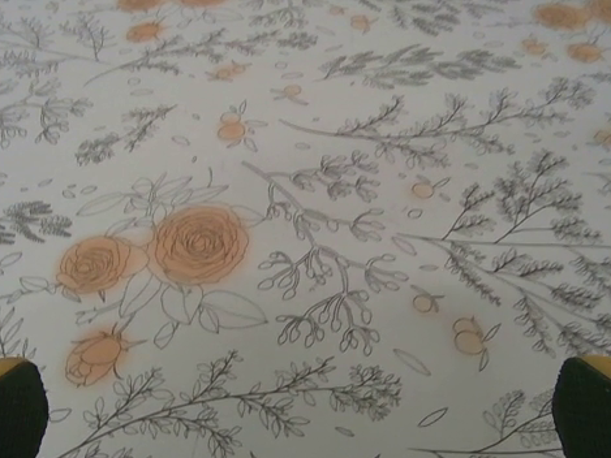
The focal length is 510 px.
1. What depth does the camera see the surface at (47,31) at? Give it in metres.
about 0.300 metres
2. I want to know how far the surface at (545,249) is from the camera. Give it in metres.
about 0.204 metres
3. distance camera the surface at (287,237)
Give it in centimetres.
about 20.8 centimetres
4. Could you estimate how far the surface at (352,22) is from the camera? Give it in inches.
about 11.9 inches
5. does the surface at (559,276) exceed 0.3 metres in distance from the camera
no
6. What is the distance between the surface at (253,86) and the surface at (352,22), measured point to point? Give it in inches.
about 3.2 inches
